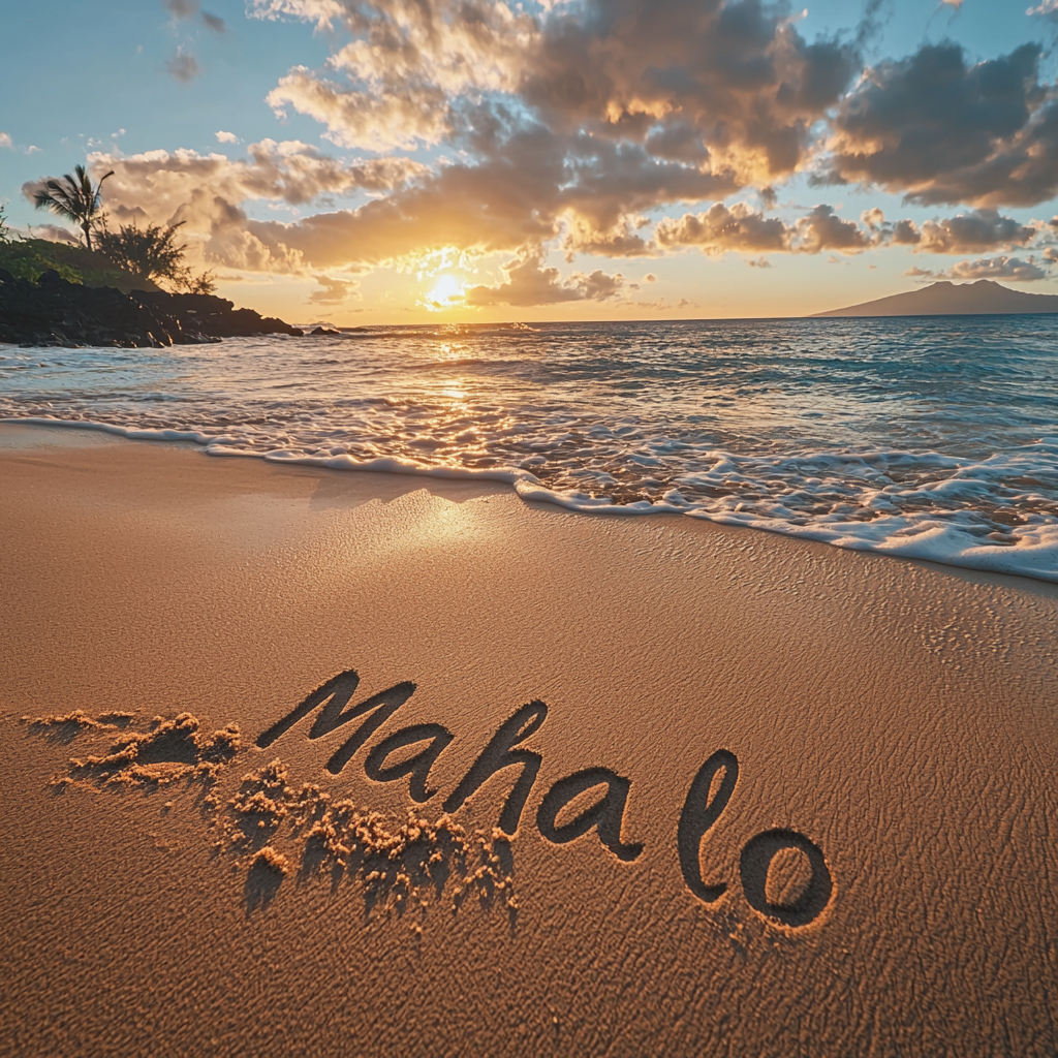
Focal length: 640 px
What's the camera depth reading for the letter m in sand located at column 342, row 714? Tell me briefly.
=> It's about 85 centimeters away.
the depth at the word mahalo written in sand located at column 710, row 791? Tell me briefly.
=> That's 74 centimeters.
